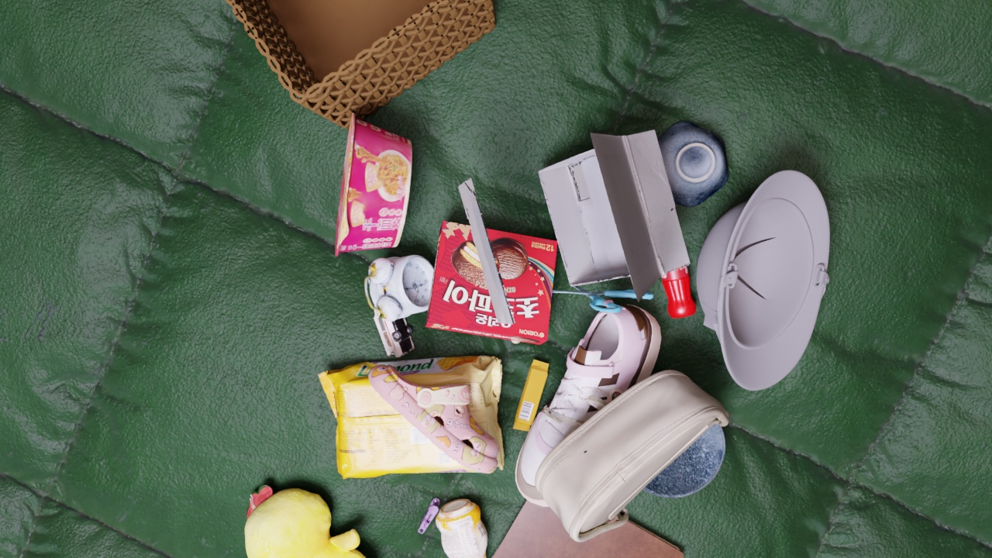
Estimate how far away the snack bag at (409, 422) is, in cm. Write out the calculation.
Endpoints: (322, 387), (502, 380)
Physical span ≈ 24.3 cm
Apparent span = sqrt((502 - 322)^2 + (387 - 380)^2) = 180 px
Focal length ≈ 710 px
Depth = focal length * physical span / apparent span = 710 * 24.3 / 180 = 95.8 cm
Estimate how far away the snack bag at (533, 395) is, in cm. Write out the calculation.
Endpoints: (542, 360), (520, 430)
Physical span ≈ 10.0 cm
Apparent span = sqrt((542 - 520)^2 + (430 - 360)^2) = 73 px
Depth = focal length * physical span / apparent span = 710 * 10.0 / 73 = 97.3 cm
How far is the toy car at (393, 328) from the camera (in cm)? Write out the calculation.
Endpoints: (367, 278), (395, 357)
Physical span ≈ 11.4 cm
Apparent span = sqrt((395 - 367)^2 + (357 - 278)^2) = 84 px
Depth = focal length * physical span / apparent span = 710 * 11.4 / 84 = 96.4 cm
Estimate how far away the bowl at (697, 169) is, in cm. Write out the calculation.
Endpoints: (680, 121), (700, 203)
Physical span ≈ 11.0 cm
Apparent span = sqrt((700 - 680)^2 + (203 - 121)^2) = 84 px
Depth = focal length * physical span / apparent span = 710 * 11.0 / 84 = 93.0 cm
